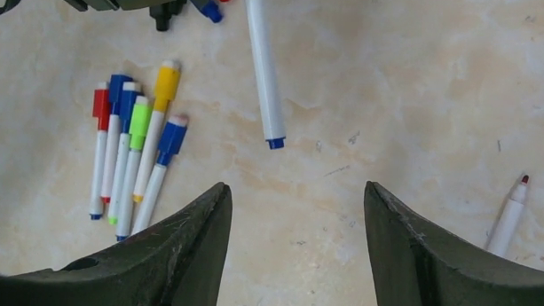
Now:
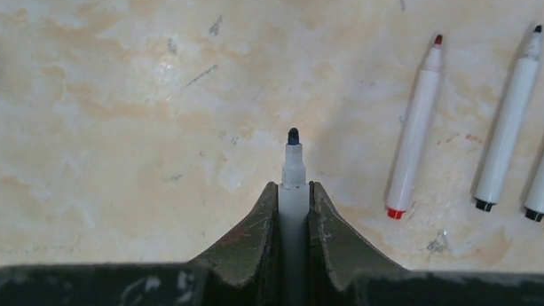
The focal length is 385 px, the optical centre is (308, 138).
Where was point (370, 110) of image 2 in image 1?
[463, 222]
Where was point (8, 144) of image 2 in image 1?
[182, 192]
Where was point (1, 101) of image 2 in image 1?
[185, 161]
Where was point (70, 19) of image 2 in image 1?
[249, 114]
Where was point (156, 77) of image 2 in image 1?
[302, 166]
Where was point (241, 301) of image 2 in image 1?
on the gripper
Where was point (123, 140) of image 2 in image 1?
[267, 207]
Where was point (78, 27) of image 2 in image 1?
[253, 121]
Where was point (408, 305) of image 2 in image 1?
on the gripper
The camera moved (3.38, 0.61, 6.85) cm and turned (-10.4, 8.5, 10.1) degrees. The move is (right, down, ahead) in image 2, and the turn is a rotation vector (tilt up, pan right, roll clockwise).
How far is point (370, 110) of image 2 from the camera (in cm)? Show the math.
Match in image 1: (463, 222)
Lens distortion: small
Without the rotation = (463, 222) rotated by (10.4, -8.5, -10.1) degrees = (404, 127)
Disparity in x = 404 − 370 = 34 px
Pixels from centre = 404 − 308 = 96 px
Depth = (focal length × move right − pixels from centre × move ahead) ÷ disparity = (385 × 3.38 − 96 × 6.85) ÷ 34 = (1301.3 − 657.6) ÷ 34 = 643.7 ÷ 34 = 18.9 cm
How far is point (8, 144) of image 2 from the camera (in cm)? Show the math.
Match in image 1: (182, 192)
Lens distortion: small
Without the rotation = (182, 192) rotated by (10.4, -8.5, -10.1) degrees = (124, 151)
Disparity in x = 124 − 8 = 116 px
Pixels from centre = 124 − 308 = -184 px
Depth = (focal length × move right − pixels from centre × move ahead) ÷ disparity = (385 × 3.38 − (-184) × 6.85) ÷ 116 = (1301.3 − (-1260.4)) ÷ 116 = 2561.7 ÷ 116 = 22.1 cm
